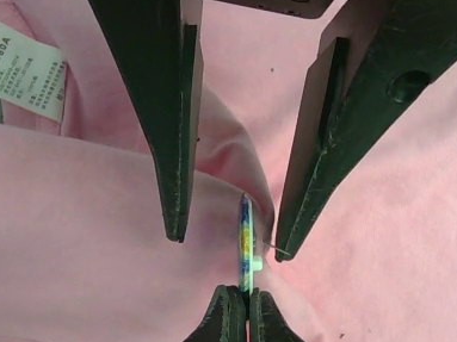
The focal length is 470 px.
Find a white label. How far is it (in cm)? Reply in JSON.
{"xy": [20, 69], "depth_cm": 21.1}
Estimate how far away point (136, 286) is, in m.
0.212
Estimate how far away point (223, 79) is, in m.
0.235
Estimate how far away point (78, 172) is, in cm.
20.9
